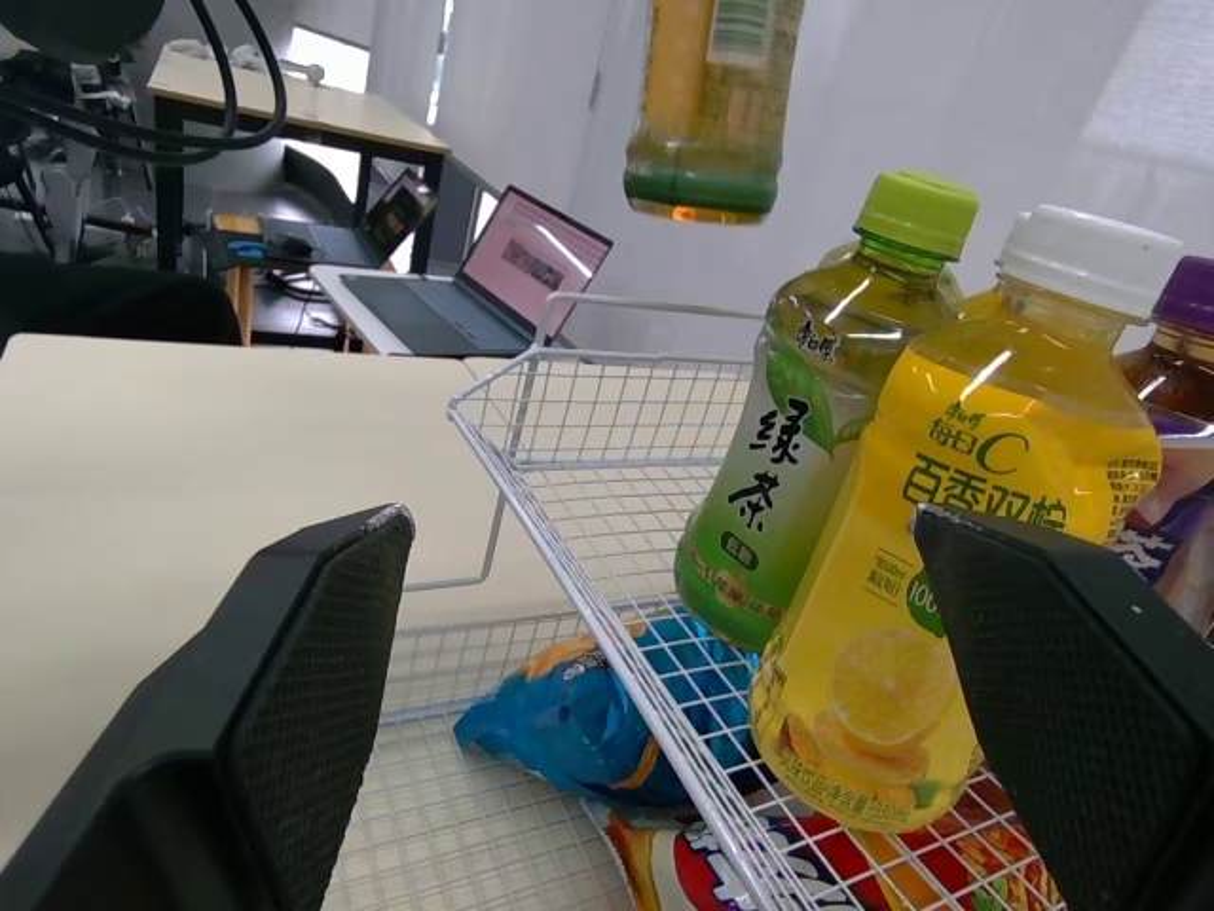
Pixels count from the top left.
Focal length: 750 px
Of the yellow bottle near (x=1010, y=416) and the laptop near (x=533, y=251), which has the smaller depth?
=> yellow bottle
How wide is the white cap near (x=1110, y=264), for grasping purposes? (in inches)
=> 0.6
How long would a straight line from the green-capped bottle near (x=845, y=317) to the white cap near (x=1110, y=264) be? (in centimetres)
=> 7.2
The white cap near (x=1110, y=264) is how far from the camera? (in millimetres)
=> 143
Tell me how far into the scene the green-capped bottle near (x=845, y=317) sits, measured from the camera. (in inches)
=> 8.2
